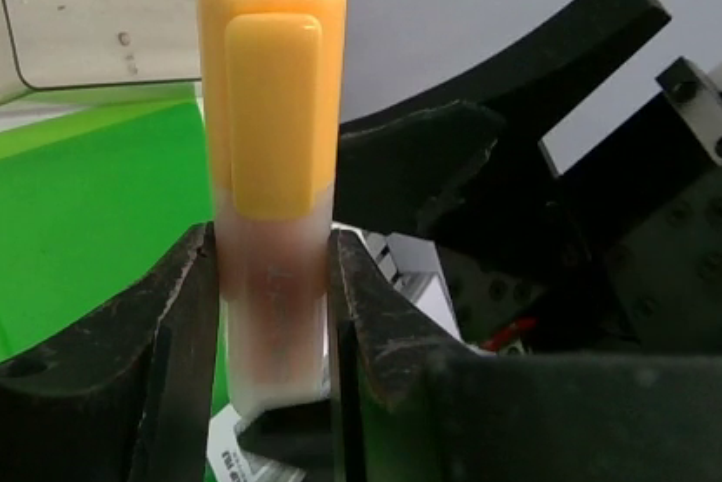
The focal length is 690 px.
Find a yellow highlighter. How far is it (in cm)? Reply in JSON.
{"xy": [272, 11], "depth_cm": 10.3}
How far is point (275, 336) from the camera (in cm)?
14.4
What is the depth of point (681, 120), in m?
0.169
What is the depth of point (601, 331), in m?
0.177
